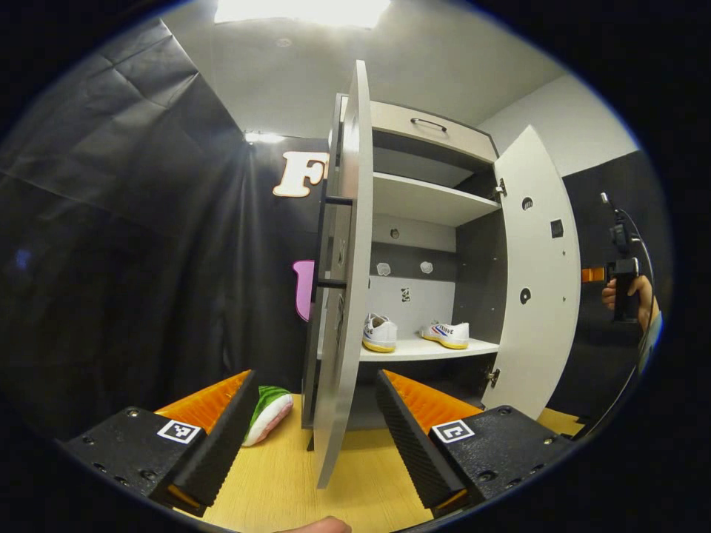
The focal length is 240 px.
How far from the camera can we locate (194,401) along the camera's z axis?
80 mm

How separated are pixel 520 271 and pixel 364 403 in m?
0.549

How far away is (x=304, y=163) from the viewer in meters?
1.106

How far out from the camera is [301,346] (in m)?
1.007

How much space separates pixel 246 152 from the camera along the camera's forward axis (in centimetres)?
104.3

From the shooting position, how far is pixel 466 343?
1.699 feet

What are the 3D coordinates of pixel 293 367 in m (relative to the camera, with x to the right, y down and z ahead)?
(-0.275, 0.541, 0.990)

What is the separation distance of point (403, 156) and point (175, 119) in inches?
28.77

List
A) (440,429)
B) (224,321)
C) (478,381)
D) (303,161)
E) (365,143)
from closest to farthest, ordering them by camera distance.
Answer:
1. (440,429)
2. (365,143)
3. (478,381)
4. (224,321)
5. (303,161)

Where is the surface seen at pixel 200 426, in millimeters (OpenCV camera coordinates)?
(-63, 81, 63)

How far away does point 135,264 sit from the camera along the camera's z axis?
0.419 meters

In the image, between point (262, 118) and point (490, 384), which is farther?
point (262, 118)

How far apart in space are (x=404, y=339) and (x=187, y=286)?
0.789m

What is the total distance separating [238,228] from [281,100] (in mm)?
1214

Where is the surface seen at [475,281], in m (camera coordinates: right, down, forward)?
(0.399, 0.054, 0.707)

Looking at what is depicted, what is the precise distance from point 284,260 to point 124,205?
29.01 inches

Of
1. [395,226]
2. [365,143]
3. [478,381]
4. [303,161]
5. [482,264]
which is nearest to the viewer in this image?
[365,143]

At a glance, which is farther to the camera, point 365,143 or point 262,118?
point 262,118

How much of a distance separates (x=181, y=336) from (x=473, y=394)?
1028 millimetres

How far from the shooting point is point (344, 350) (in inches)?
7.72

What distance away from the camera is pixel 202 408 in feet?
0.254

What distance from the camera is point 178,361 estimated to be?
0.623 metres

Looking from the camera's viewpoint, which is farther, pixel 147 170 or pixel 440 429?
pixel 147 170
